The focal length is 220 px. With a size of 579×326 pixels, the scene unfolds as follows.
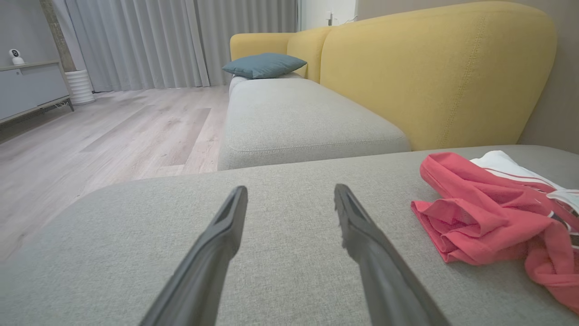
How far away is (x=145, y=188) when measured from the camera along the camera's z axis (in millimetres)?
362

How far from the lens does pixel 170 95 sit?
2865 mm

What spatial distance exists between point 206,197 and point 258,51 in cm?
262.1

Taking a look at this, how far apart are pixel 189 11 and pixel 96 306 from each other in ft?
12.337

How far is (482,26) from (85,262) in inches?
33.07

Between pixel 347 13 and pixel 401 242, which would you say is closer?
pixel 401 242

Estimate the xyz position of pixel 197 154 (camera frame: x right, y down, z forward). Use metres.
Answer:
(-0.545, -0.107, 1.302)

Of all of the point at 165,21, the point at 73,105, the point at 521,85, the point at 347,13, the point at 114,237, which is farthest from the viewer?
the point at 165,21

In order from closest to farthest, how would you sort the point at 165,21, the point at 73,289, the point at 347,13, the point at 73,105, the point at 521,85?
1. the point at 73,289
2. the point at 521,85
3. the point at 347,13
4. the point at 73,105
5. the point at 165,21

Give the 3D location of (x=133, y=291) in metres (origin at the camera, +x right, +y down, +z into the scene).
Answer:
(-0.144, 0.110, 0.198)

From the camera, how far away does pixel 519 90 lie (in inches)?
21.34

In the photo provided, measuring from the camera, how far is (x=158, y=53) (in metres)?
3.077

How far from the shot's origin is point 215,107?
2.258m

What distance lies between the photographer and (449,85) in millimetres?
555

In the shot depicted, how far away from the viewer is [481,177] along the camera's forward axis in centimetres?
25.0

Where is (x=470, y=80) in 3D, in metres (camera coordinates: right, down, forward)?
(0.442, -0.225, 0.524)

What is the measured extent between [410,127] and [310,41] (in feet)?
4.161

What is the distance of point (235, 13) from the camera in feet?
9.990

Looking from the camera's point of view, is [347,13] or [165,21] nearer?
[347,13]

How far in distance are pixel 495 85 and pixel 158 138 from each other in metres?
1.747

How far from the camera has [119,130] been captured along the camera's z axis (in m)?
1.690

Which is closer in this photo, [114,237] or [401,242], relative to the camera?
[401,242]

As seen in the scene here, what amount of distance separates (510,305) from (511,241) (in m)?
0.055
